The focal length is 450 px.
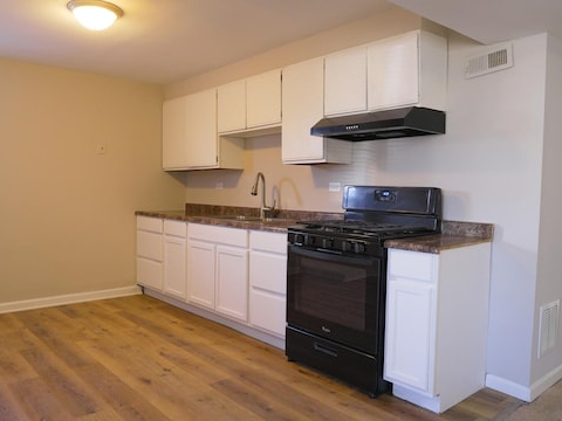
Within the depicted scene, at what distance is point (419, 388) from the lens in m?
2.30

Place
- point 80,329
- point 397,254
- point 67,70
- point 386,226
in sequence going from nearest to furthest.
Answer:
point 397,254, point 386,226, point 80,329, point 67,70

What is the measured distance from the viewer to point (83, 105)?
179 inches

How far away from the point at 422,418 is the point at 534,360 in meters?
0.79

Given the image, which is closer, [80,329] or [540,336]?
[540,336]

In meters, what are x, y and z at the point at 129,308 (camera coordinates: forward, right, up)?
(4.33, -1.45, -0.94)

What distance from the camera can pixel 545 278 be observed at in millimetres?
2586

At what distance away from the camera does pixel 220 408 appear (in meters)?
2.35

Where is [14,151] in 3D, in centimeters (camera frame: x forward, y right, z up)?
(420, -247, 55)

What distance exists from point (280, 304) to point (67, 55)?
2884 millimetres

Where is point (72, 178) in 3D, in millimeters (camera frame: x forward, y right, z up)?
(4517, -2086, 322)

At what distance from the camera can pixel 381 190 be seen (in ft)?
10.0

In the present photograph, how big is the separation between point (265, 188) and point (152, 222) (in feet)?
4.28

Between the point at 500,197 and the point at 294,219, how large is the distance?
1.68m

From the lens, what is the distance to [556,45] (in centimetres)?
250

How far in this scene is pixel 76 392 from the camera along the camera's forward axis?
2.53 meters

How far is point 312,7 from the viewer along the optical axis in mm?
2818

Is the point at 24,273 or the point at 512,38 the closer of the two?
the point at 512,38

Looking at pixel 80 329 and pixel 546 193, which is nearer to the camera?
pixel 546 193

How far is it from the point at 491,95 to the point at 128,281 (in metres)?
3.94

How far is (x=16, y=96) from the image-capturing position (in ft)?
13.8

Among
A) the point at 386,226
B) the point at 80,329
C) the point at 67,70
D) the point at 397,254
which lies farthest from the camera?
the point at 67,70

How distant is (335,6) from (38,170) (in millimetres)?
3190
